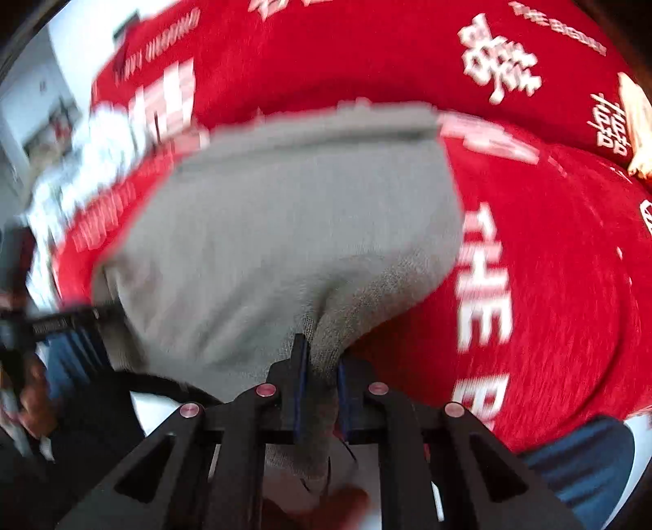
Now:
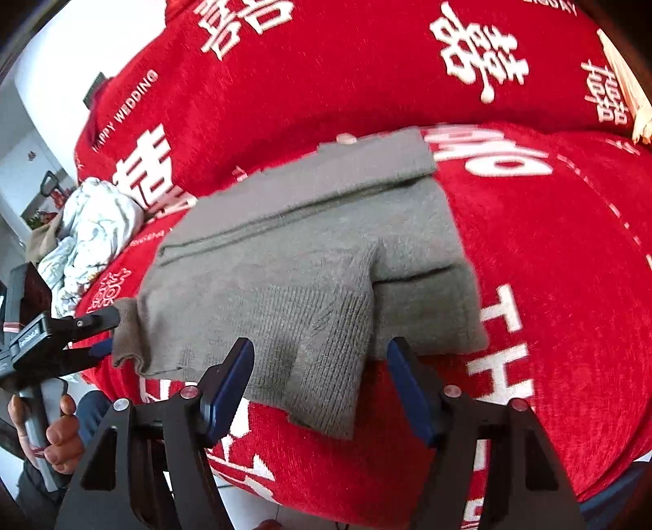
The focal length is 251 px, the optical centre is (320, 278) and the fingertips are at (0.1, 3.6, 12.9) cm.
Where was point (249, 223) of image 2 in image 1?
[267, 149]
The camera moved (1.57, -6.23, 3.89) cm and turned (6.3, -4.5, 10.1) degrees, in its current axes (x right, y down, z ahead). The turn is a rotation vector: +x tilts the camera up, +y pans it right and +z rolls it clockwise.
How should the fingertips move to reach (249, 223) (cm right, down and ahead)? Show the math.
Same point in image 1: (267, 149)
Lens distortion: too large to triangulate
Estimated depth ~ 26.5 cm
Right of the camera ~ -7.8 cm
Down from the camera ~ -6.1 cm
From the fingertips = (right, down, depth) - fingertips = (-7.8, -6.1, 26.5) - (0.1, 3.6, 12.9) = (-7.9, -9.7, 13.6) cm
Between the fingers? no
